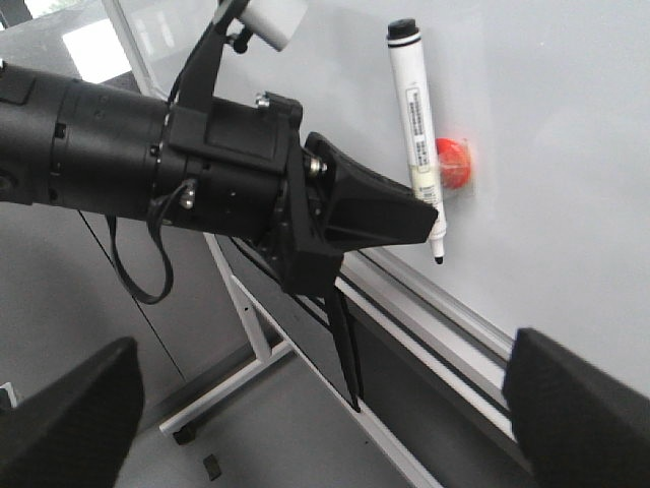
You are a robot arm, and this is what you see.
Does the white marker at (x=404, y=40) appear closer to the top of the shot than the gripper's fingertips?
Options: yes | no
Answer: yes
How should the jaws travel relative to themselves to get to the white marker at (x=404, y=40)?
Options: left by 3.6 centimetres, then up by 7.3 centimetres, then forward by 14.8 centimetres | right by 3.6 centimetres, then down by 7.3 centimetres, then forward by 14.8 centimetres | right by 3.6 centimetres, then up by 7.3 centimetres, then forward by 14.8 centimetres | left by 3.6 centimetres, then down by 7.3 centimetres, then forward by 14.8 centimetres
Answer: right by 3.6 centimetres, then up by 7.3 centimetres, then forward by 14.8 centimetres
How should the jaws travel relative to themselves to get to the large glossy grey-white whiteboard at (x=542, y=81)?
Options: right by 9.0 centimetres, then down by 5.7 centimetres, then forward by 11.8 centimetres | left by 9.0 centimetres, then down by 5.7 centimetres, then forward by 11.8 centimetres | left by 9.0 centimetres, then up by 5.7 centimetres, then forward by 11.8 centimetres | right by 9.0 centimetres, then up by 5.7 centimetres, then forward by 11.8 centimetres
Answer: right by 9.0 centimetres, then up by 5.7 centimetres, then forward by 11.8 centimetres
